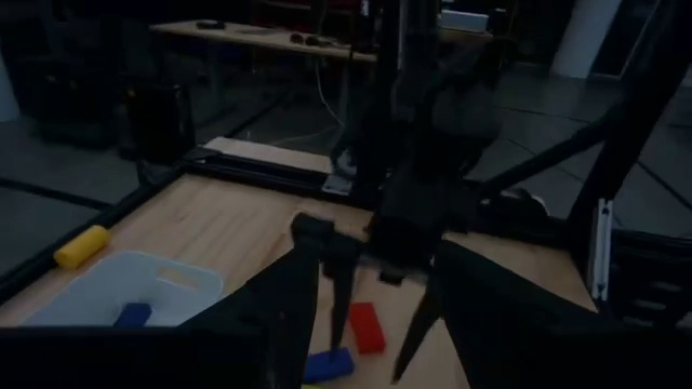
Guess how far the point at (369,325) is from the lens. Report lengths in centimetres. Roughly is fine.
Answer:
I'd estimate 41 centimetres.
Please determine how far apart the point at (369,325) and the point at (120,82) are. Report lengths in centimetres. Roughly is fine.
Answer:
Straight line: 253 centimetres.
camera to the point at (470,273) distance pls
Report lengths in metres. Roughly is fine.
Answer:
Roughly 0.08 metres.
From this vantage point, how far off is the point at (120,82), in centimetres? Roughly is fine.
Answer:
Looks like 224 centimetres.
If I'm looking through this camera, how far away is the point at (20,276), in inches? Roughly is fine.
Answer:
16 inches from the camera.
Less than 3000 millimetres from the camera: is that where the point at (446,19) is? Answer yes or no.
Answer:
yes
